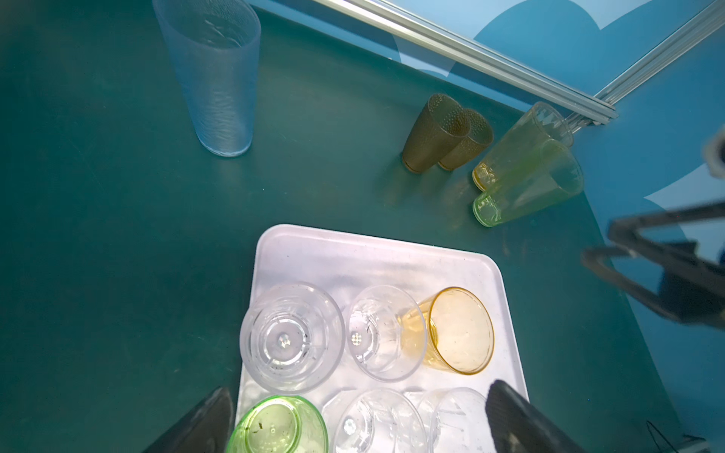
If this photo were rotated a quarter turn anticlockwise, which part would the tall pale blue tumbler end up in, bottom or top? bottom
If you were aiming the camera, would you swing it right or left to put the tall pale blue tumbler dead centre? left
